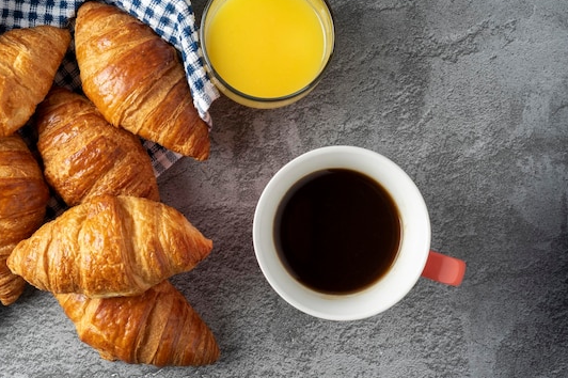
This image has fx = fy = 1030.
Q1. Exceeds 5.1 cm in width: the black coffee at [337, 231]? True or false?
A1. True

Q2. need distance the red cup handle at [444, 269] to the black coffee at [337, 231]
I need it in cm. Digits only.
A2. 6.1

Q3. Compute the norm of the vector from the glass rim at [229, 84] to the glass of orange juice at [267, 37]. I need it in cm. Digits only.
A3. 3.6

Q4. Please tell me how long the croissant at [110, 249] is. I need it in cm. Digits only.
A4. 10.4

